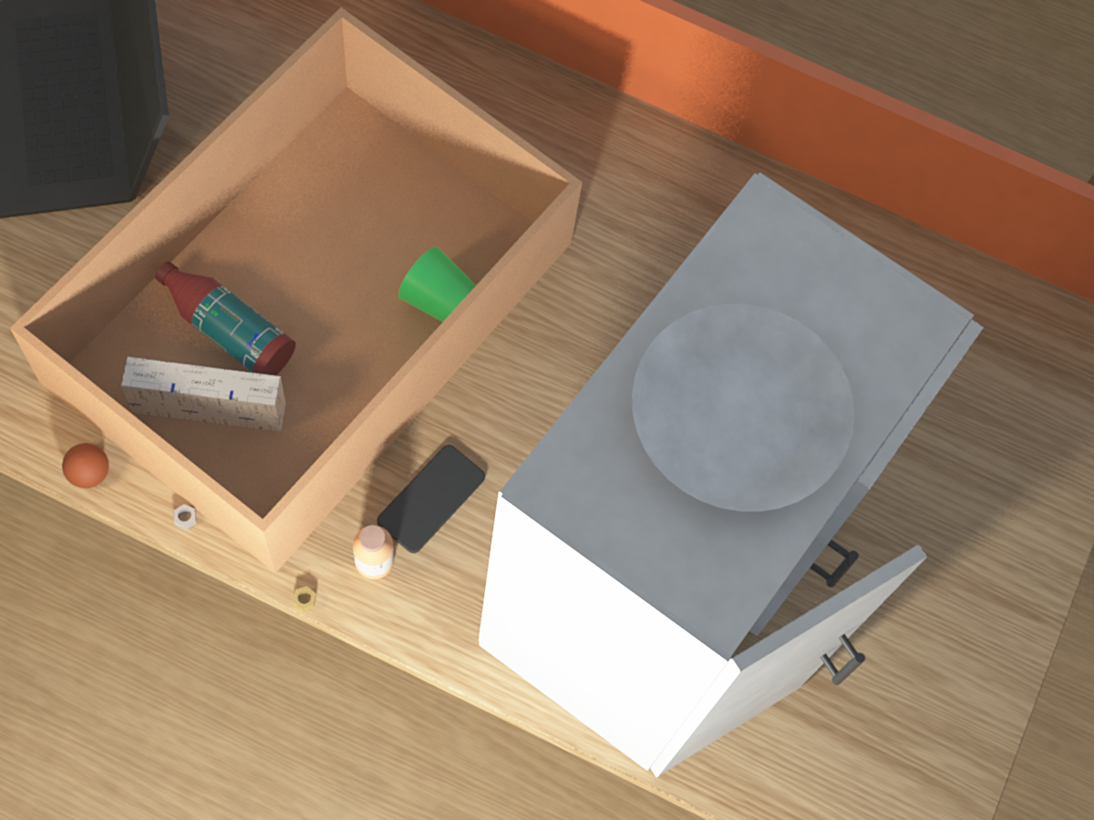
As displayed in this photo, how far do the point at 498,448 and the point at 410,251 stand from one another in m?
0.30

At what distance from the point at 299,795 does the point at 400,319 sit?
833 mm

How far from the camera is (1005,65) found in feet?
10.52

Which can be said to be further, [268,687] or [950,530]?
[268,687]

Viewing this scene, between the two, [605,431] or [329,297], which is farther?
[329,297]

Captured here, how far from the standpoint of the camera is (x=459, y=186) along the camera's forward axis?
231.8cm

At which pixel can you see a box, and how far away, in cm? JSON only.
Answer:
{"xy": [204, 394], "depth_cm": 208.2}

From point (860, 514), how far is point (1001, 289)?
1.296 feet

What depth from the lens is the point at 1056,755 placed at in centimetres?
272.6

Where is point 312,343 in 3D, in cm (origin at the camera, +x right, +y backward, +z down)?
(-30.7, -221.7, -8.6)

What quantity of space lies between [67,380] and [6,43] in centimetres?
59.1

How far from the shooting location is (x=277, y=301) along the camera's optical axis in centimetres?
223.6

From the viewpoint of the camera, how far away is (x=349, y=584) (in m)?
2.10

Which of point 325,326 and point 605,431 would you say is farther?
point 325,326

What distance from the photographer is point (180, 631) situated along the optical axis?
106.31 inches

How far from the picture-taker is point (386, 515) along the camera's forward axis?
2.13m

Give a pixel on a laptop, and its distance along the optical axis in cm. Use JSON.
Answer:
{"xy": [77, 102], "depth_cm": 231.4}

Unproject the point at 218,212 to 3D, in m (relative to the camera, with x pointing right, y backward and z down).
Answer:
(-0.441, -2.272, -0.265)

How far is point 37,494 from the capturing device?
108.93 inches
